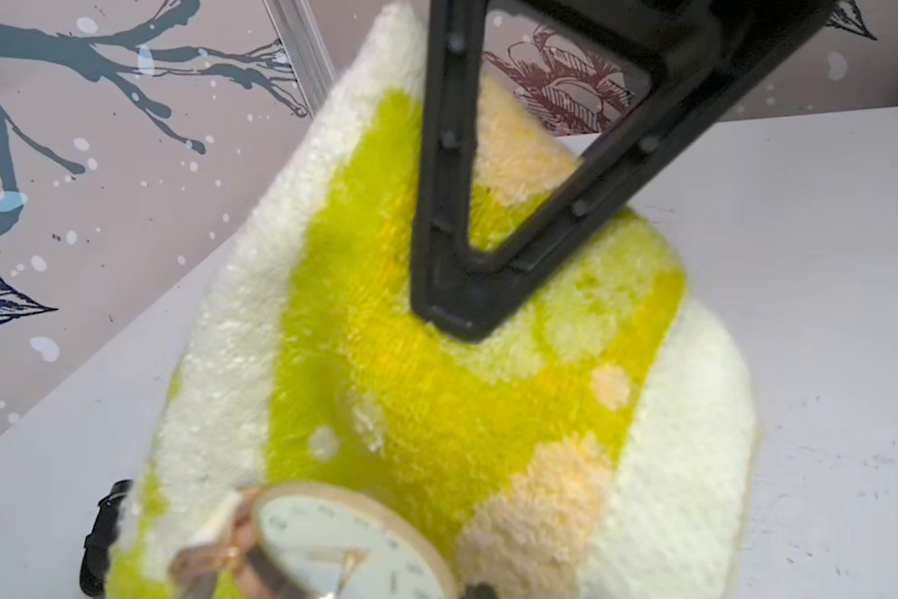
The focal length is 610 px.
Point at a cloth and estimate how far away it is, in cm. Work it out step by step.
Pixel: (560, 443)
Endpoints: (207, 293), (742, 514)
Apparent size = sqrt((742 - 207)**2 + (514 - 293)**2) = 579 px
Real size ~ 10.1 cm
Distance = focal length * real size / apparent size = 610 * 10.1 / 579 = 10.6 cm
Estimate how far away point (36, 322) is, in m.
0.585
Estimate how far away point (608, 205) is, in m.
0.105
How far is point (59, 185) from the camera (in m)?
0.604
